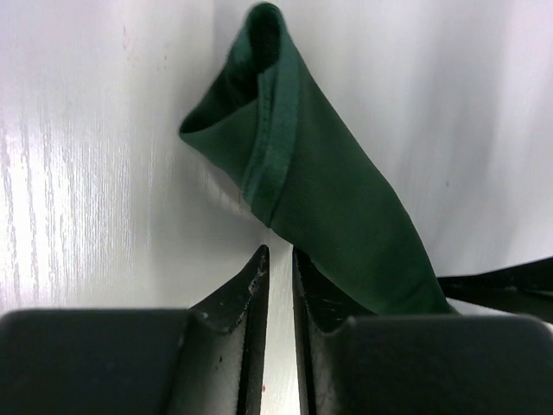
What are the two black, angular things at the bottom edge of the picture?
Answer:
The gripper's fingers.
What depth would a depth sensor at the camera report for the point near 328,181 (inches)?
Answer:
5 inches
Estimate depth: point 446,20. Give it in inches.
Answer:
7 inches
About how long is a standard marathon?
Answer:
About 42 kilometres, or 26 miles.
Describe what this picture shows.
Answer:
A black gripper is at a folded piece of dark green fabric above a pale, wood-grained surface.
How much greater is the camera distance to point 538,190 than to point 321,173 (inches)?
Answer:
4 inches
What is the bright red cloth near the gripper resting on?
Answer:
The cloth is dark green, not red.
